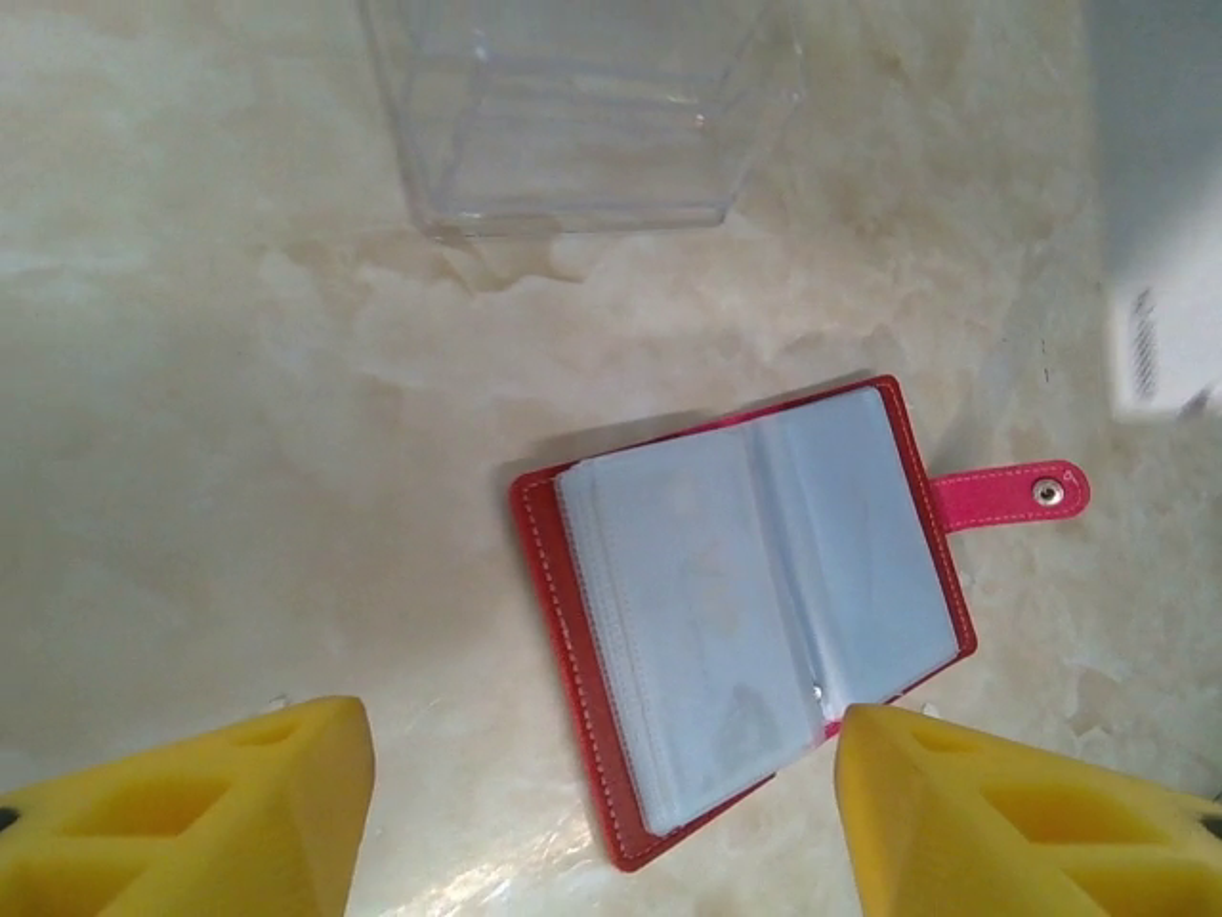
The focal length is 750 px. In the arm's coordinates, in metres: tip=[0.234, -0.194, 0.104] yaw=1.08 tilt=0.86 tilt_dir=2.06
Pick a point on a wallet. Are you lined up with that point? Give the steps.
Wallet: pixel (764, 612)
Spot straight below the gripper: (383, 693)
Gap right in the image ≈ 0.104 m
Gap up in the image ≈ 0.020 m
Image right, in the arm's axes = (cos(yaw), sin(yaw)) = (cos(1.08), sin(1.08)) = (0.471, 0.882)
Image up, in the arm's axes = (-sin(yaw), cos(yaw)) = (-0.882, 0.471)
Move = gap right × image right + gap up × image up = 0.104 × (0.471, 0.882) + 0.020 × (-0.882, 0.471) = (0.031, 0.101) m
Goal = tip + move = (0.234, -0.194) + (0.031, 0.101) = (0.265, -0.093) m
Length of the move = √(0.031² + 0.101²) = 0.106 m
Lined up (within 0.02 m)? 0.106 ≥ 0.02, so no
